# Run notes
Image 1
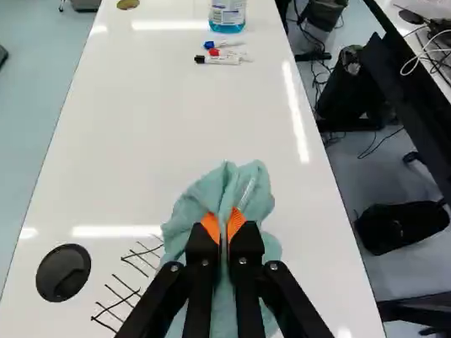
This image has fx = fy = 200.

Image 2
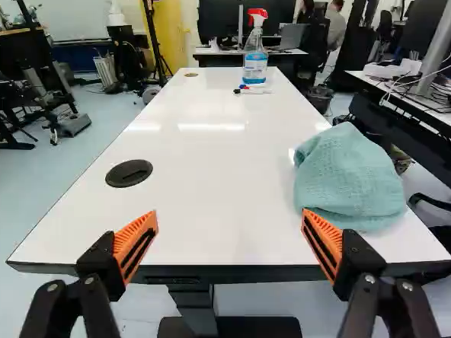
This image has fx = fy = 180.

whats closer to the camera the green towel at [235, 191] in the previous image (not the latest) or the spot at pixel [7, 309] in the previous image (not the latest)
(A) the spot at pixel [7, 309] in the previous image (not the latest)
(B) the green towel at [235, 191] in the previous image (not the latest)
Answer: B
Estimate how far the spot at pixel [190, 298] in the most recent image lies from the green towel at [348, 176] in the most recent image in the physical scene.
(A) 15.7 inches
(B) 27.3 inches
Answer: A
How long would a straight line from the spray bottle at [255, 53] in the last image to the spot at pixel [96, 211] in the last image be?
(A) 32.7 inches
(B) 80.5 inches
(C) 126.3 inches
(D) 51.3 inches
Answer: A
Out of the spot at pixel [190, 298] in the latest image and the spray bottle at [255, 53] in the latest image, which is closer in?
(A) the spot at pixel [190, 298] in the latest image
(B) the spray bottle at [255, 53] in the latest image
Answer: A
